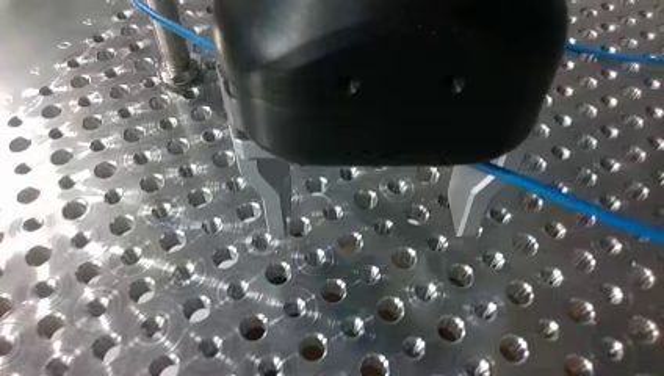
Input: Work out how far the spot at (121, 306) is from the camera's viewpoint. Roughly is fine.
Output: 0.16m
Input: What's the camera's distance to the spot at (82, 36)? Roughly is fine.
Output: 0.24m
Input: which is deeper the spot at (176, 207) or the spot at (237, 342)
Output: the spot at (176, 207)
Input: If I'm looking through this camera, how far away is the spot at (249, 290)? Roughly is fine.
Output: 0.16m
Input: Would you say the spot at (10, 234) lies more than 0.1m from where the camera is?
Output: yes
